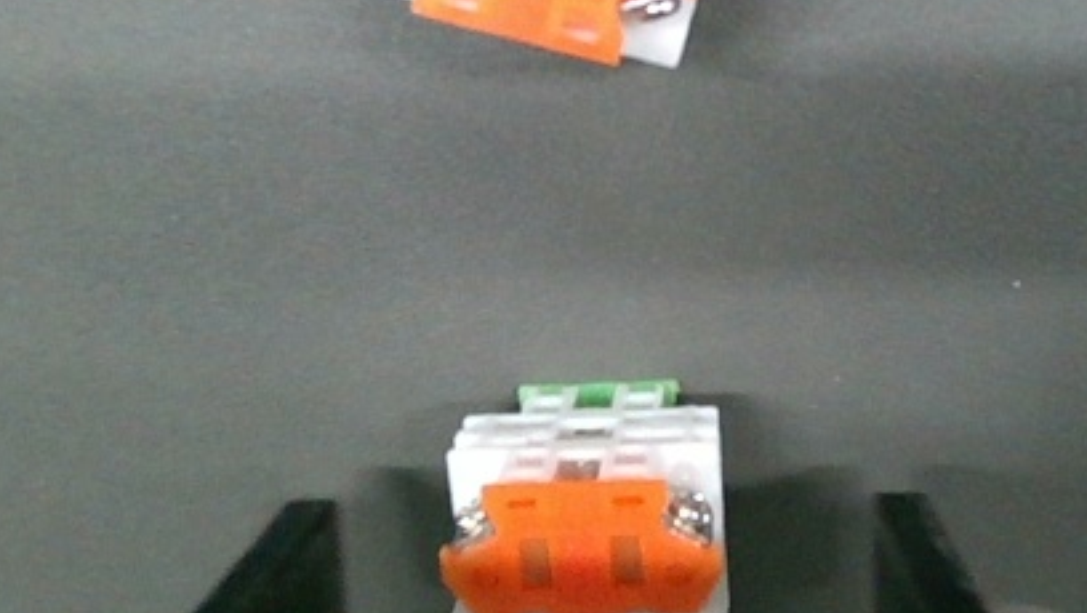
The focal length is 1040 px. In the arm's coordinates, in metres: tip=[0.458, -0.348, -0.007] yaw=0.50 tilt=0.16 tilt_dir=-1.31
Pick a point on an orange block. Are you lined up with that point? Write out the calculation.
Orange block: pixel (590, 587)
Going straight down, the gripper lands at: (612, 575)
Offset right in the image ≈ 0.001 m
Offset up in the image ≈ 0.016 m
Image right, in the arm's axes = (cos(yaw), sin(yaw)) = (cos(0.50), sin(0.50)) = (0.878, 0.479)
Image up, in the arm's axes = (-sin(yaw), cos(yaw)) = (-0.479, 0.878)
Move = offset right × image right + offset up × image up = 0.001 × (0.878, 0.479) + 0.016 × (-0.479, 0.878) = (-0.007, 0.015) m
New position = tip + move = (0.458, -0.348) + (-0.007, 0.015) = (0.451, -0.333) m
Distance to move = √((-0.007)² + 0.015²) = 0.017 m
Lined up (within 0.02 m)? 0.017 < 0.02, so yes
